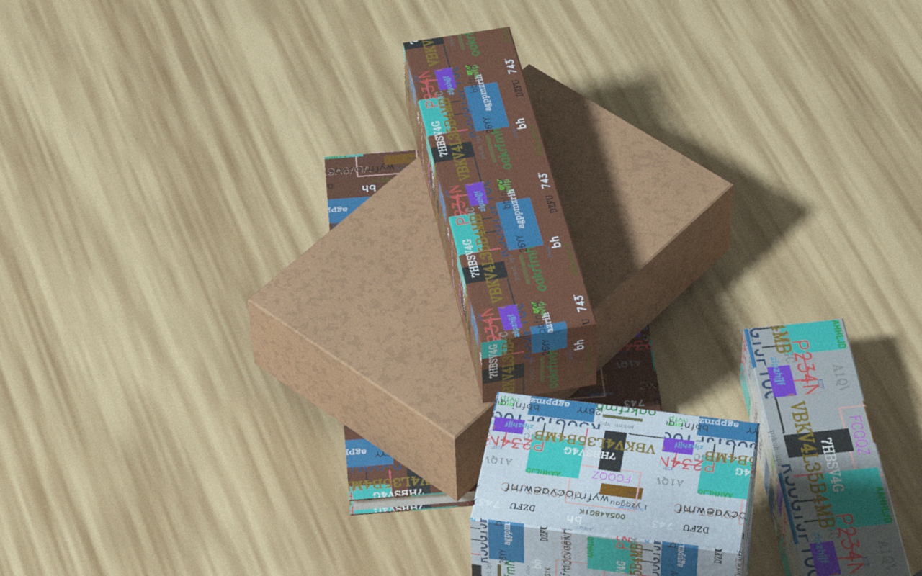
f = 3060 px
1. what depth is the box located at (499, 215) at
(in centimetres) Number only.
129
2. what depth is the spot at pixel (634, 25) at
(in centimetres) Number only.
150
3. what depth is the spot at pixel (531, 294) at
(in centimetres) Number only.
126
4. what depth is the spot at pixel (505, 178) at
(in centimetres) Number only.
131
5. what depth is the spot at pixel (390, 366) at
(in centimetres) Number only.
129
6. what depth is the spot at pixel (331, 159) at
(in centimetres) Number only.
143
